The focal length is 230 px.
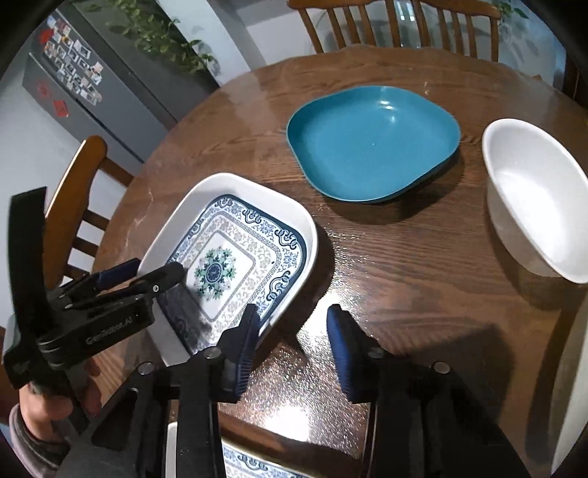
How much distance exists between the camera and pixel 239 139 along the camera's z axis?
0.792ft

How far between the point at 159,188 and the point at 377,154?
0.277 metres

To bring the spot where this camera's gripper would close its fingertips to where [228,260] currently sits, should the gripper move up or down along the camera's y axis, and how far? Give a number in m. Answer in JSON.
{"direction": "up", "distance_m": 0.030}

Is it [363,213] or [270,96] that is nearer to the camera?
[363,213]

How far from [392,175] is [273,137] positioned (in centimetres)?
13.2

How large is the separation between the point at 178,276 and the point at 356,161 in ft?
0.572

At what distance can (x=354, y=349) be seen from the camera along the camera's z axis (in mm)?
81

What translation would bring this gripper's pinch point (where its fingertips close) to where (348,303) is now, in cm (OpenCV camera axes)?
(3.3, -0.6, 0.0)

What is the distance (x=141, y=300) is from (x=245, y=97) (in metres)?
0.328

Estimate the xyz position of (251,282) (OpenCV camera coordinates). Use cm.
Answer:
(-2.8, 2.1, 15.4)

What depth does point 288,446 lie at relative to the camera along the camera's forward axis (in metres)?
0.103

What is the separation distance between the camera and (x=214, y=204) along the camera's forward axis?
200 millimetres

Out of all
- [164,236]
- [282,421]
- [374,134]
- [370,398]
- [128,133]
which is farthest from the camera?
[128,133]

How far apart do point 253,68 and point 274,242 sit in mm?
1225

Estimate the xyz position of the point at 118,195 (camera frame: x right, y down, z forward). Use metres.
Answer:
(-1.323, -0.426, 1.317)

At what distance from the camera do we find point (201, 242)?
0.616ft

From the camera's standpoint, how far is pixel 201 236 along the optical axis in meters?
0.190

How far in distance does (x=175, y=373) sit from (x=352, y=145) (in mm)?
195

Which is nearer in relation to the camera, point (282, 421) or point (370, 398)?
point (370, 398)

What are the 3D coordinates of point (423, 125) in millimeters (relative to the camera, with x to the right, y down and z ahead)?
(110, -106, 144)

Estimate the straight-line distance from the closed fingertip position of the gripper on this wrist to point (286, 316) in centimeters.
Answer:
1.2

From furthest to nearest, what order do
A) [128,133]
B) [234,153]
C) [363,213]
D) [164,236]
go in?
[128,133] → [234,153] → [164,236] → [363,213]

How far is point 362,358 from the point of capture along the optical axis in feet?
0.248

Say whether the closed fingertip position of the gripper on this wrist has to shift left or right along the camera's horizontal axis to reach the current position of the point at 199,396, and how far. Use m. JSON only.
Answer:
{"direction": "left", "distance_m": 0.029}

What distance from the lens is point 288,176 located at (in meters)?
0.186

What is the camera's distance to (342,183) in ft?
0.521

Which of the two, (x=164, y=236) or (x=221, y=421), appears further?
(x=164, y=236)
